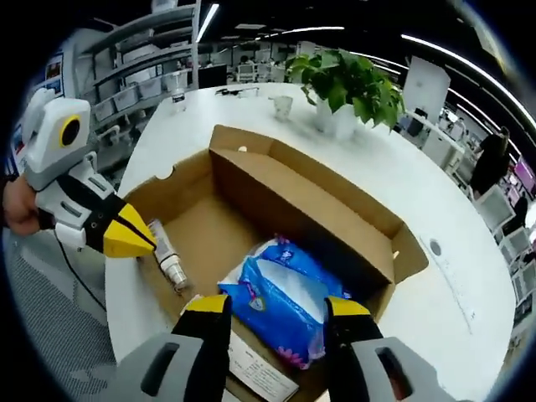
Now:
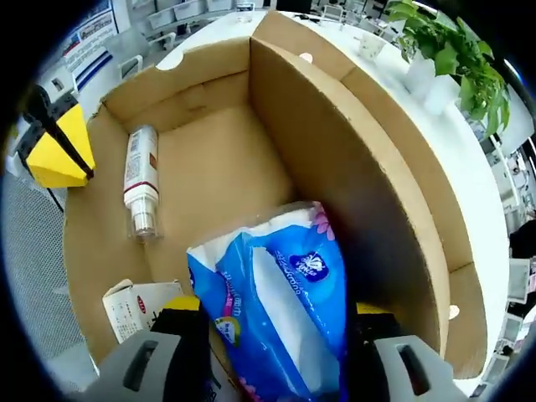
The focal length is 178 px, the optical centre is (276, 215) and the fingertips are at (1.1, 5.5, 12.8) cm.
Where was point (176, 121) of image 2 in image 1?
[173, 214]
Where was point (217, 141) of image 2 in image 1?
[205, 220]
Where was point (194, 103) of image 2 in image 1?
[183, 199]
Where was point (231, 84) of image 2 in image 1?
[203, 180]
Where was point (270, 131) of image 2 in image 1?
[235, 203]
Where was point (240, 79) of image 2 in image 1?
[208, 177]
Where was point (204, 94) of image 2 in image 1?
[188, 191]
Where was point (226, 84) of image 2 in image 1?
[200, 181]
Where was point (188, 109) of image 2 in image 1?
[179, 203]
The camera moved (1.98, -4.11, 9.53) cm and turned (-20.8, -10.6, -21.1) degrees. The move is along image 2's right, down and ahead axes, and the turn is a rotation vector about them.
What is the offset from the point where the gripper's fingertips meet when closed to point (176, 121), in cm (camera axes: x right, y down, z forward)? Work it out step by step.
Match in image 1: (173, 214)
Lens distortion: too large to triangulate
Depth by eye ≈ 15.5 cm
Right of the camera ≈ -11.1 cm
Down from the camera ≈ -10.5 cm
From the fingertips = (right, down, depth) - fingertips = (-11.1, -10.5, 15.5) - (1.1, 5.5, 12.8) = (-12.2, -16.0, 2.7) cm
Between the fingers? no
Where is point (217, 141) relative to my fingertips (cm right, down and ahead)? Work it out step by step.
Match in image 1: (205, 220)
Lens distortion: small
Without the rotation = (205, 220) rotated by (20.8, 10.6, 21.1) degrees = (252, 135)
Parallax in x = 252 - 217 = 35 px
Pixels from centre = 252 - 276 = -24 px
Depth = (focal length · move right - pixels from centre · move ahead) / parallax = (178 · 1.98 - (-24) · 9.53) / 35 = (352.44 - (-228.72)) / 35 = 581.16 / 35 = 16.6 cm
Right of the camera ≈ -6.1 cm
Down from the camera ≈ -7.7 cm
From the fingertips = (right, down, depth) - fingertips = (-6.1, -7.7, 16.6) - (1.1, 5.5, 12.8) = (-7.2, -13.2, 3.8) cm
Between the fingers? no
